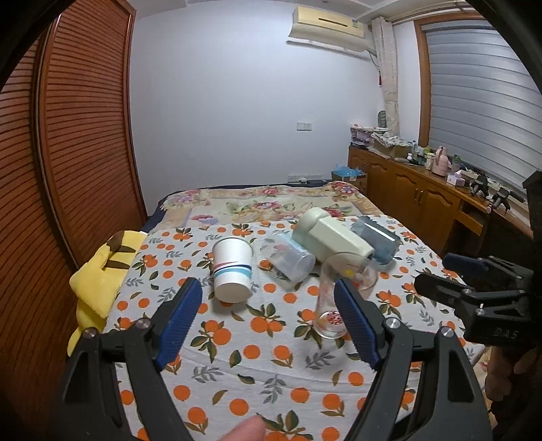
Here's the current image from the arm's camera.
Looking at the point at (338, 392) and the point at (236, 199), what sits nearer the lens is the point at (338, 392).
Of the point at (388, 72) and the point at (255, 397), the one sitting further away is the point at (388, 72).
The distance from the camera to the point at (126, 251) is 524mm.
